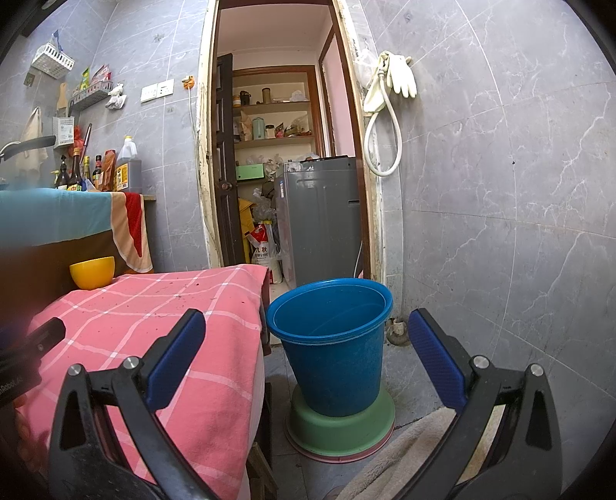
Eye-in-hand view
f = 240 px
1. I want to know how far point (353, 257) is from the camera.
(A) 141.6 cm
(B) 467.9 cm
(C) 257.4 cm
A
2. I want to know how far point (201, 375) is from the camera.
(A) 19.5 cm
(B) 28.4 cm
A
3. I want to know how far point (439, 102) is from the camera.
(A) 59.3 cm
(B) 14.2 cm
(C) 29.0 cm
A
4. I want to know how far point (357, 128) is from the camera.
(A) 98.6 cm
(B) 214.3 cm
A
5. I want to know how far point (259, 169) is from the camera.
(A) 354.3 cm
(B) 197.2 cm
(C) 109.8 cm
B
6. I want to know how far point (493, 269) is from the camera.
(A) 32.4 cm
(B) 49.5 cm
B
